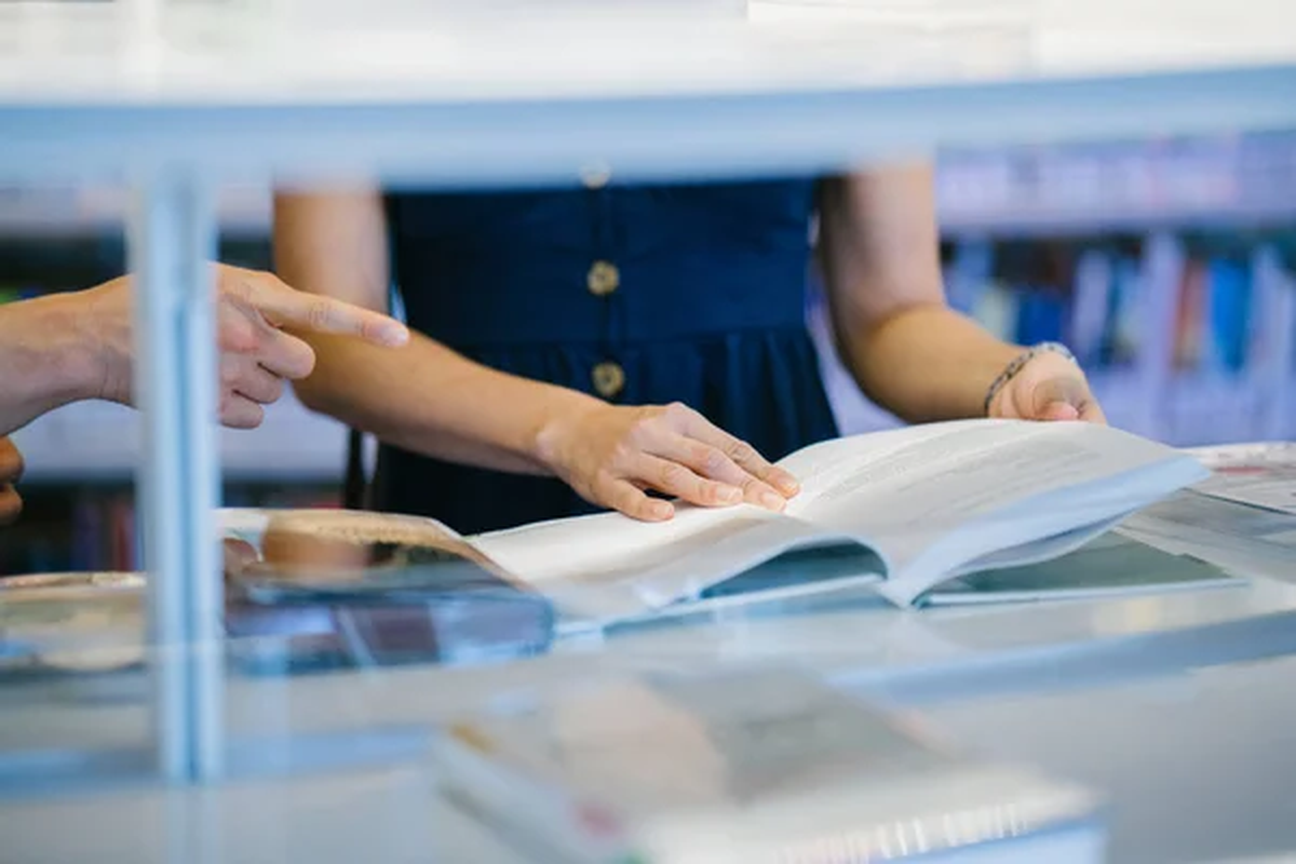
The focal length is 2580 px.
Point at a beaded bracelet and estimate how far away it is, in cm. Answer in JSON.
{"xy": [1020, 366], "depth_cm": 147.9}
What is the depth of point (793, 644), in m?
1.120
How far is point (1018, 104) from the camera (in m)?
1.015
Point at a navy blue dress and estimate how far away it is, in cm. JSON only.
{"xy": [612, 318], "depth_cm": 168.4}
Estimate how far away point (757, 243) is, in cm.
171.4
